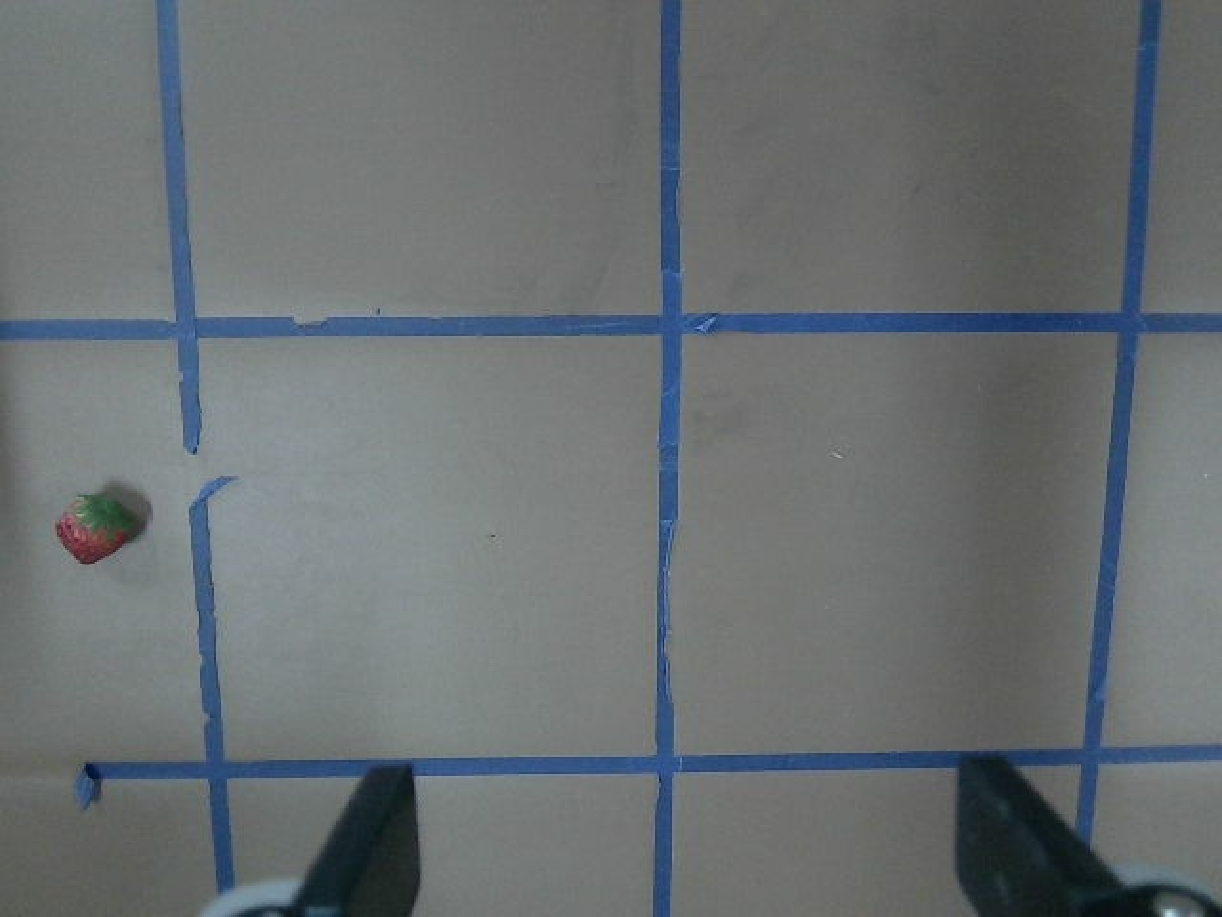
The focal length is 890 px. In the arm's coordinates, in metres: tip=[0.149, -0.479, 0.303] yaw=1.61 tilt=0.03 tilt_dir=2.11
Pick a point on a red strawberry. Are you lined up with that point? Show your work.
Red strawberry: at (96, 526)
Where the gripper would land: (626, 519)
Error right in the image ≈ -0.260 m
Error up in the image ≈ 0.008 m
Image right, in the arm's axes = (cos(yaw), sin(yaw)) = (cos(1.61), sin(1.61)) = (-0.039, 0.999)
Image up, in the arm's axes = (-sin(yaw), cos(yaw)) = (-0.999, -0.039)
Move = error right · image right + error up · image up = -0.260 · (-0.039, 0.999) + 0.008 · (-0.999, -0.039) = (0.002, -0.260) m
Target = tip + move = (0.149, -0.479) + (0.002, -0.260) = (0.151, -0.739) m
Length of the move = √(0.002² + (-0.260)²) = 0.260 m
Lined up (within 0.02 m)? 0.260 ≥ 0.02, so no
